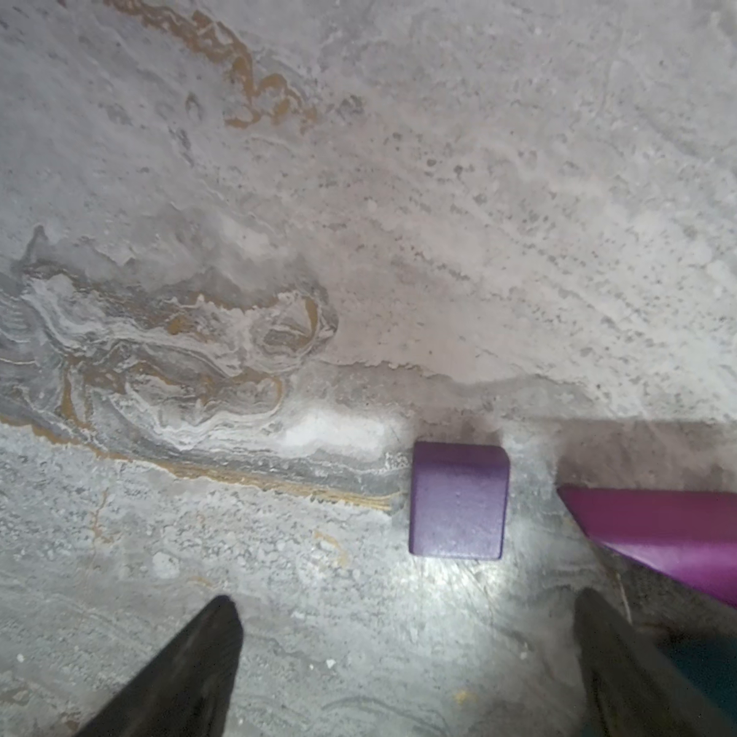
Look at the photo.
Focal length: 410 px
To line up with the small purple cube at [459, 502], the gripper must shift right.
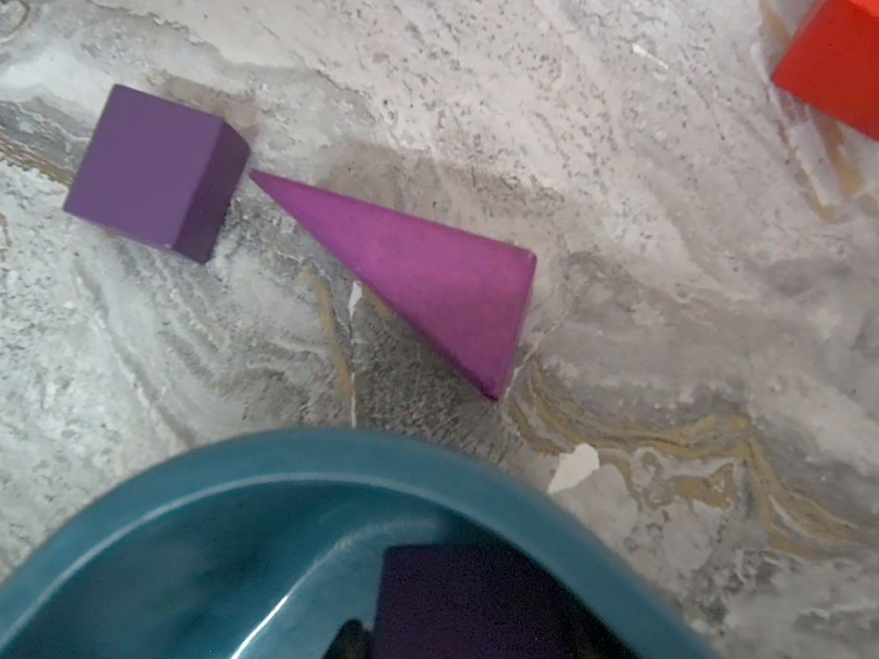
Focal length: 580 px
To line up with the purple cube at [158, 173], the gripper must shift left.
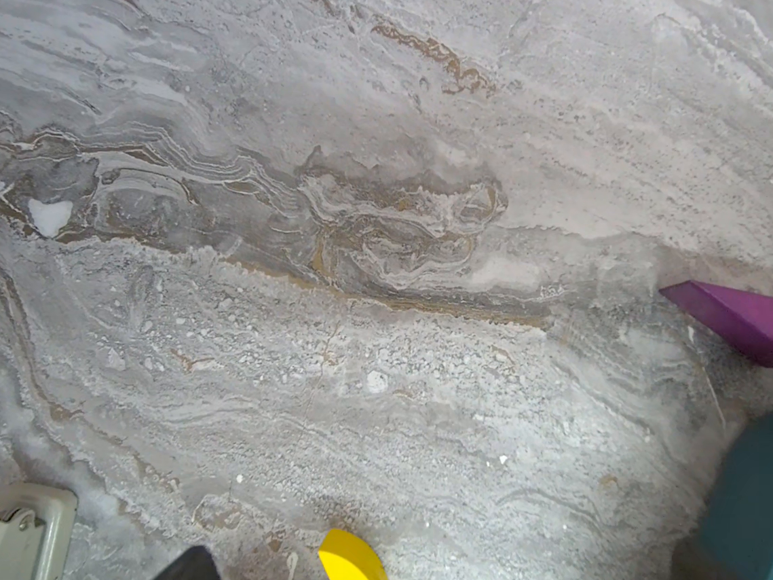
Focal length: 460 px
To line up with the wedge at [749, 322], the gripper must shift right.
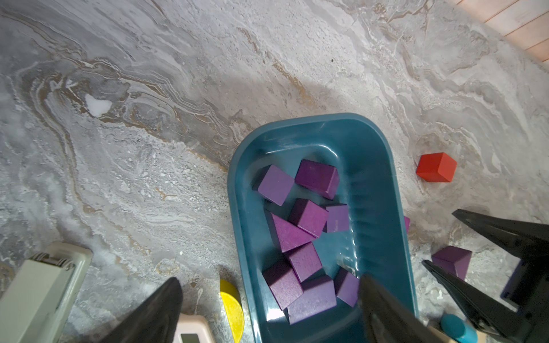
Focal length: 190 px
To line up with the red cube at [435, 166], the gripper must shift right.
